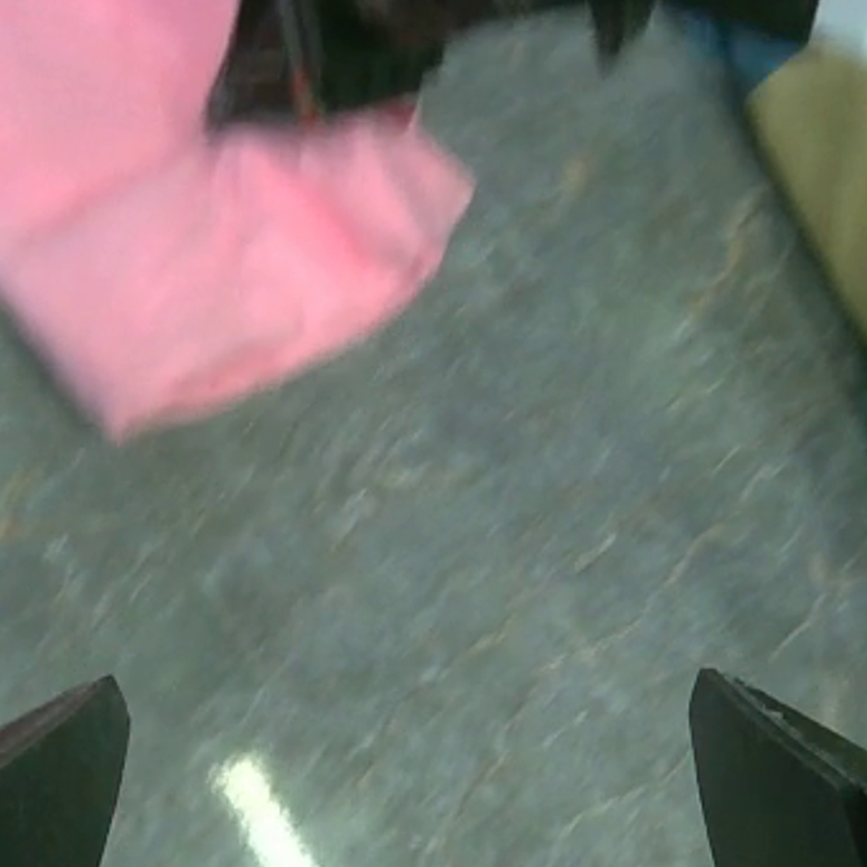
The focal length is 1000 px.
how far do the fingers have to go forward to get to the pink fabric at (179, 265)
around 10.9 in

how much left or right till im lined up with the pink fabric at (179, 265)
left: 3.8 in

